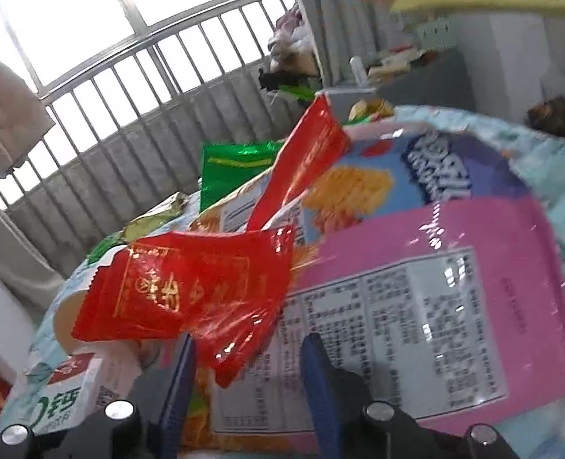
Input: Report the point-to-point distance between the surface at (526,114) and the surface at (268,109).
Output: Approximately 1.649 metres.
Input: At what distance from the camera does the surface at (392,331) appear?
Output: Approximately 0.114 metres.
Input: In this image, which is closer: the surface at (362,158) or the surface at (268,109)?
Output: The surface at (362,158).
Input: Estimate the true distance between the surface at (237,442) and the surface at (513,258).
Output: Approximately 0.139 metres.
Input: what depth is the surface at (237,442) at
Output: Approximately 0.136 metres.
